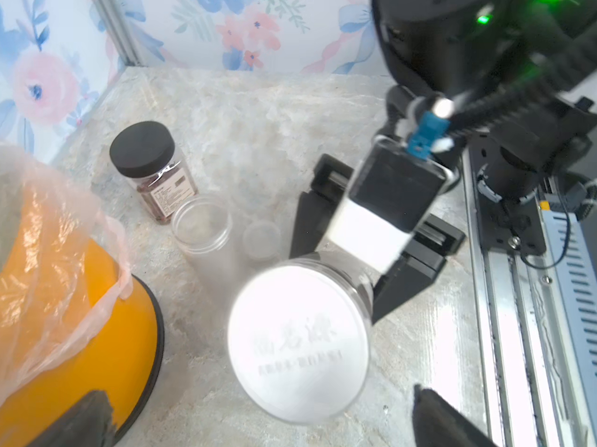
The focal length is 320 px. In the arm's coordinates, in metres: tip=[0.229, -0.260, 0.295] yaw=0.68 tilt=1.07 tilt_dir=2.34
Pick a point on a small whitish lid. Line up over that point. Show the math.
Small whitish lid: pixel (298, 334)
Spot straight below the gripper: (281, 416)
Offset right in the picture ≈ 0.011 m
Offset up in the picture ≈ 0.027 m
Picture right, in the arm's axes = (cos(yaw), sin(yaw)) = (cos(0.68), sin(0.68)) = (0.778, 0.629)
Picture up, in the arm's axes = (-sin(yaw), cos(yaw)) = (-0.629, 0.778)
Move = offset right × picture right + offset up × picture up = 0.011 × (0.778, 0.629) + 0.027 × (-0.629, 0.778) = (-0.008, 0.028) m
New position = tip + move = (0.229, -0.260) + (-0.008, 0.028) = (0.221, -0.232) m
Length of the move = √((-0.008)² + 0.028²) = 0.029 m
Lined up already (within 0.02 m)? 0.029 ≥ 0.02, so no
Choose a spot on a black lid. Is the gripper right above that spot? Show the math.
Black lid: pixel (142, 149)
Spot straight below the gripper: (281, 416)
Offset right in the picture ≈ -0.187 m
Offset up in the picture ≈ 0.299 m
Picture right, in the arm's axes = (cos(yaw), sin(yaw)) = (cos(0.68), sin(0.68)) = (0.778, 0.629)
Picture up, in the arm's axes = (-sin(yaw), cos(yaw)) = (-0.629, 0.778)
Move = offset right × picture right + offset up × picture up = -0.187 × (0.778, 0.629) + 0.299 × (-0.629, 0.778) = (-0.334, 0.115) m
New position = tip + move = (0.229, -0.260) + (-0.334, 0.115) = (-0.105, -0.145) m
Length of the move = √((-0.334)² + 0.115²) = 0.353 m
Lined up (within 0.02 m)? 0.353 ≥ 0.02, so no
